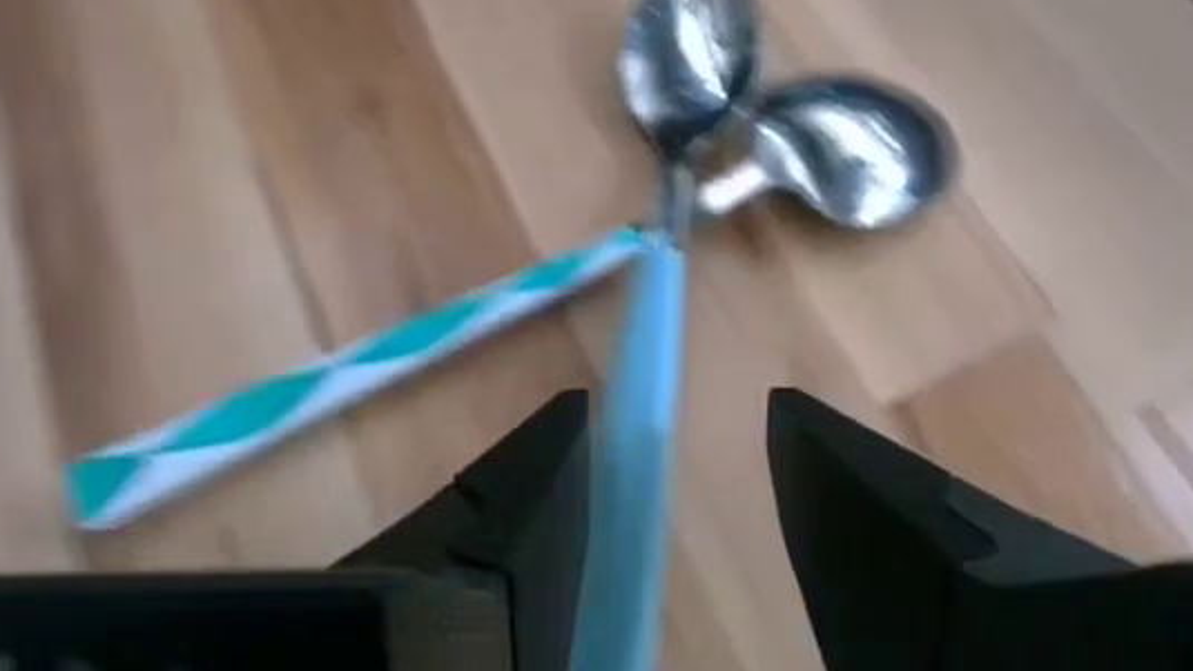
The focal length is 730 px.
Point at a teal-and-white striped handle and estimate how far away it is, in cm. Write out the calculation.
Pixel: (342, 371)
Edge pixels: (70, 504), (629, 262)
Size in pixels = sqrt((629 - 70)^2 + (504 - 262)^2) = 609 px
Actual size: about 10.0 cm
Depth = focal length * actual size / size in pixels = 730 * 10.0 / 609 = 12.0 cm
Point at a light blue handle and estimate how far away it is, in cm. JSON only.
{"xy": [641, 406], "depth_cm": 12.3}
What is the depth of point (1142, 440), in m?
0.137
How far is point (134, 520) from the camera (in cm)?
11.9
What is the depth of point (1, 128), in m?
0.149
